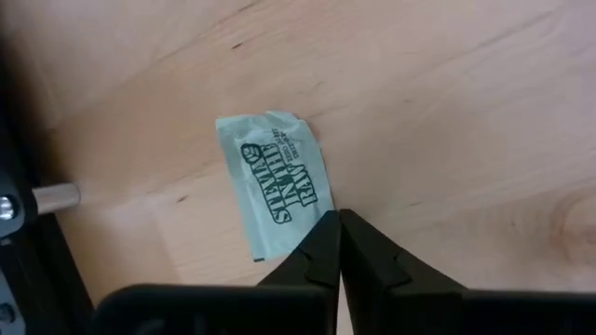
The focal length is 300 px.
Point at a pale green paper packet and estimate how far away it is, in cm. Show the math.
Location: (272, 149)
Opposite edges: (236, 191), (324, 166)
Size in pixels = √((324 - 236)² + (191 - 166)²) = 91 px
Physical size ≈ 3.4 cm
Depth = focal length · physical size / size in pixels = 300 · 3.4 / 91 = 11.2 cm
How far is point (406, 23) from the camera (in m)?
0.094
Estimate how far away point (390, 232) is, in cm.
10.7
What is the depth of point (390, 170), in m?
0.103
